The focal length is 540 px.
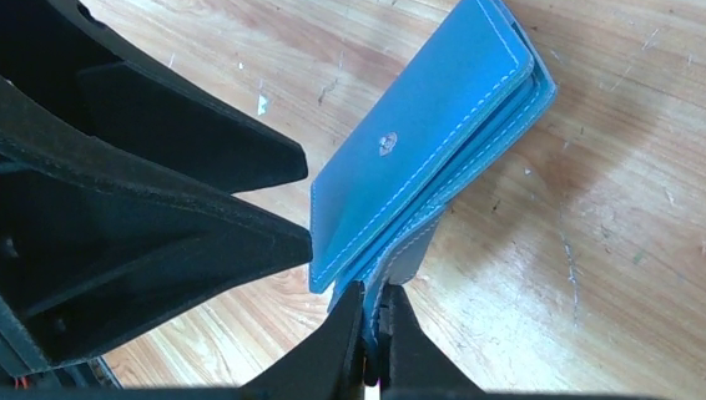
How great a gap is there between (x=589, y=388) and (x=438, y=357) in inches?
4.19

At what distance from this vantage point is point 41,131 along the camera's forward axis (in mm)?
119

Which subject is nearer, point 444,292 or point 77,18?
point 77,18

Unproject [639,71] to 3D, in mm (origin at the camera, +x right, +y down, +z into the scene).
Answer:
(89, -40, 162)

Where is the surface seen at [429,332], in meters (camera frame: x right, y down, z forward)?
(0.031, 0.053, 0.210)

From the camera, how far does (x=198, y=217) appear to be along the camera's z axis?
149 mm

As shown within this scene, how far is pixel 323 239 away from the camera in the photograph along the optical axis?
18.6 centimetres

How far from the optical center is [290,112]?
0.268 metres

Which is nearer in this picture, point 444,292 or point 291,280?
point 444,292

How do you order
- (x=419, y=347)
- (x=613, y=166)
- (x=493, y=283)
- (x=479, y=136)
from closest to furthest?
1. (x=419, y=347)
2. (x=479, y=136)
3. (x=613, y=166)
4. (x=493, y=283)

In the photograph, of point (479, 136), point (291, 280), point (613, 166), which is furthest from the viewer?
point (291, 280)

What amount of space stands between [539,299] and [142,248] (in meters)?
0.127

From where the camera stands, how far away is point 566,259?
0.175m

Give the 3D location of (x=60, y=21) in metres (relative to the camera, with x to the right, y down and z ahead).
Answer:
(-0.080, -0.049, 0.157)

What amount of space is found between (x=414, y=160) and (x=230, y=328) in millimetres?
183

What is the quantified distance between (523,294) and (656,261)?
1.81 inches

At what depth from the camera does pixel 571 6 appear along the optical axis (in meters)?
0.177

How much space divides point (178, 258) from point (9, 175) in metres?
0.047

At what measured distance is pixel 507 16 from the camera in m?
0.157

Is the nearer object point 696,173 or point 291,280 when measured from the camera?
point 696,173

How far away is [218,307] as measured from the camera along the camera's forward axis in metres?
0.304

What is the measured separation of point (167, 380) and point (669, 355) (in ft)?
0.946

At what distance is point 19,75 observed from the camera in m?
0.163
